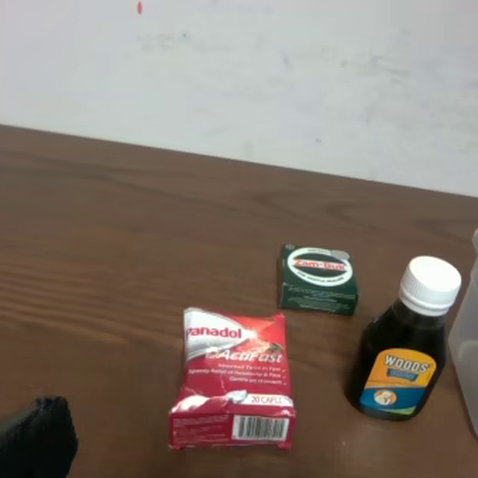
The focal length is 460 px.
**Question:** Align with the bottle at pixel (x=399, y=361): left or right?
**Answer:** right

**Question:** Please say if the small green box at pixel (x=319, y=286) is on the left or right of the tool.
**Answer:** right

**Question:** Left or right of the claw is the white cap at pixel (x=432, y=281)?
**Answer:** right

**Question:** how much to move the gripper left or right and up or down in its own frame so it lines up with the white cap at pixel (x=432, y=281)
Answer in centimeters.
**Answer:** right: 8.0 centimetres; down: 4.6 centimetres

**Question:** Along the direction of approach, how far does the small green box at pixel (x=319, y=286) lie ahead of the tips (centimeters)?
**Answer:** around 24.8 centimetres

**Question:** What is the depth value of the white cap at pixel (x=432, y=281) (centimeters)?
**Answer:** around 23.9 centimetres

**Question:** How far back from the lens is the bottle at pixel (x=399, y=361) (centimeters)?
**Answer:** around 26.6 centimetres

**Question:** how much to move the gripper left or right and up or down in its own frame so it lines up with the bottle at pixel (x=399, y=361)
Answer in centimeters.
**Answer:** right: 7.0 centimetres; down: 10.1 centimetres

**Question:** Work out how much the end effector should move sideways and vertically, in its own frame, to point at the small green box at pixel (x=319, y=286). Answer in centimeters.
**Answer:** right: 3.1 centimetres; down: 11.3 centimetres

